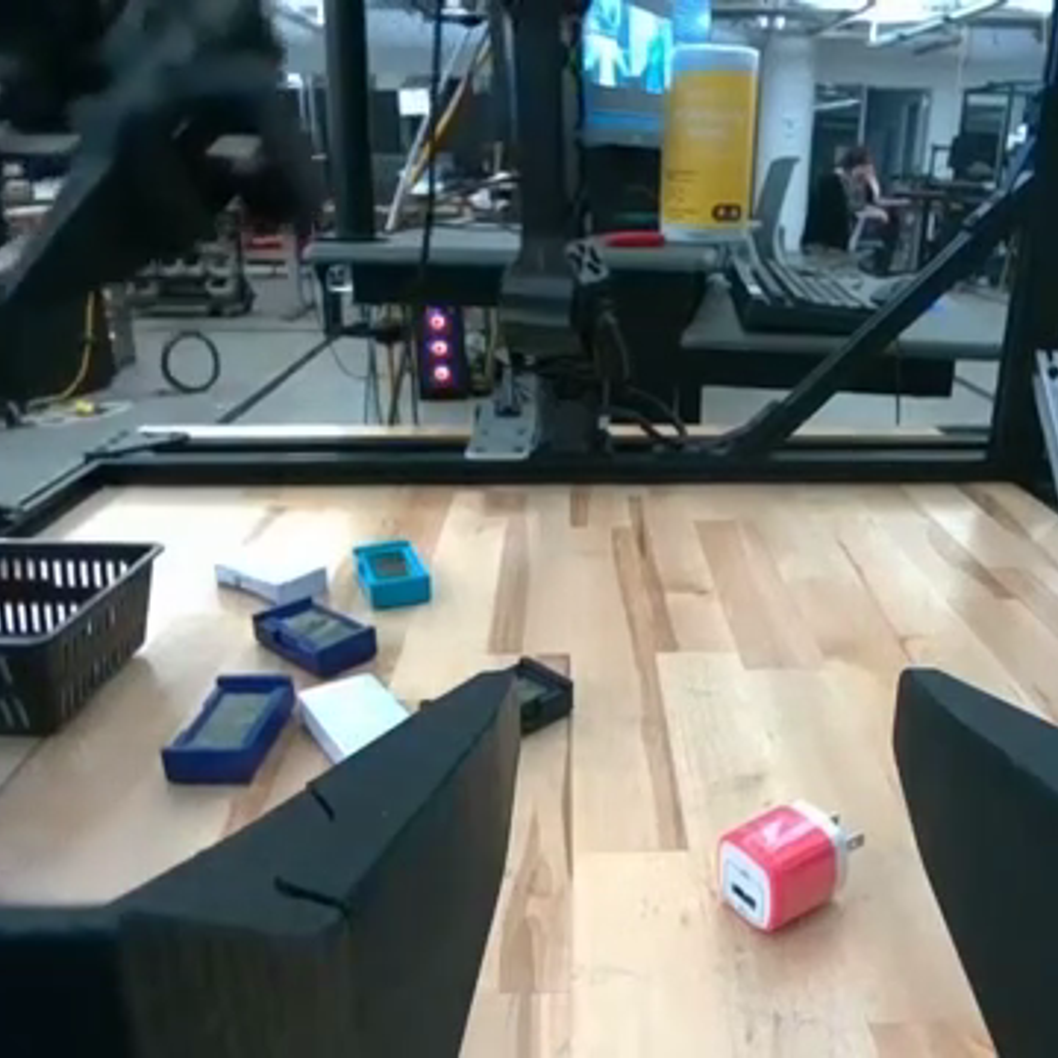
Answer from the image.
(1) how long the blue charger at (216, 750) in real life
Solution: Roughly 2.5 inches.
